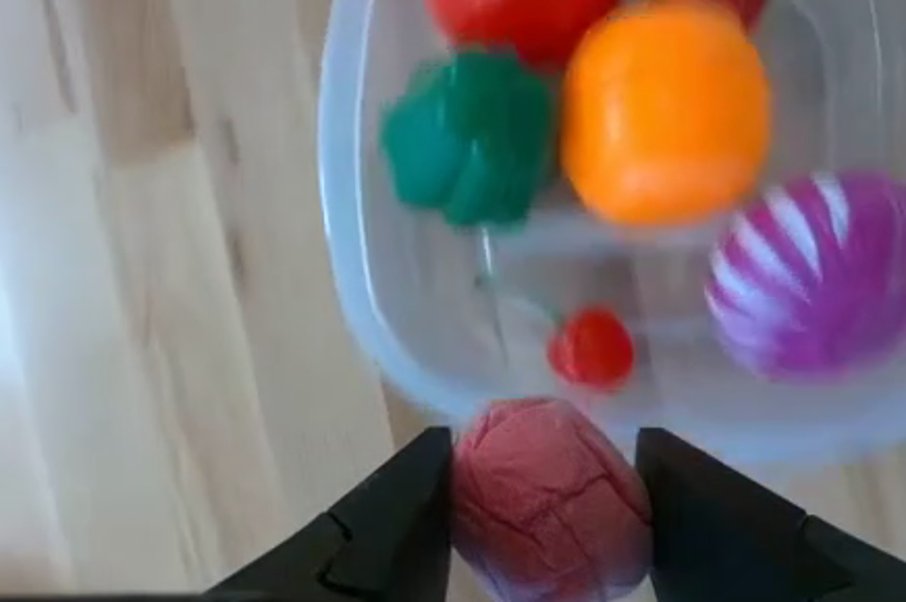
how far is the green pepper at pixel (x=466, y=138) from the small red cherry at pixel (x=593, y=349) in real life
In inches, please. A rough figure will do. Roughly 3 in.
